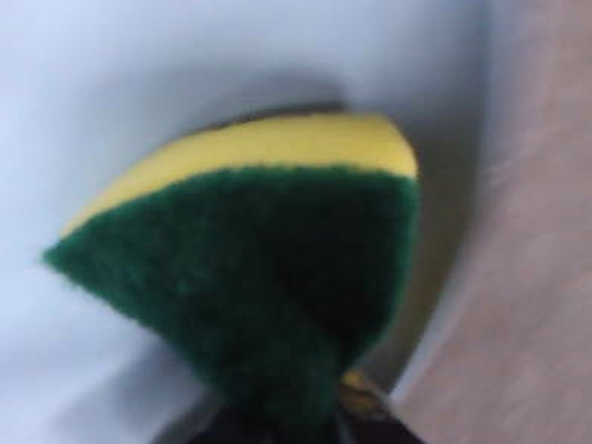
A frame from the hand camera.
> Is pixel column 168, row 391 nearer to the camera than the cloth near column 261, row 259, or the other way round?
The cloth near column 261, row 259
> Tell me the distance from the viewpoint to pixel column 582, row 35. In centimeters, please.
Approx. 31.1 cm
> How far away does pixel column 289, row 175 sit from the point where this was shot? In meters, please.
Approx. 0.124 m
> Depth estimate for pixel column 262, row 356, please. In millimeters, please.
Approx. 108 mm
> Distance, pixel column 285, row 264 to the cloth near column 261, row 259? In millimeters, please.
Approx. 4 mm
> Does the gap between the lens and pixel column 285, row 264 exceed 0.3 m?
Nope
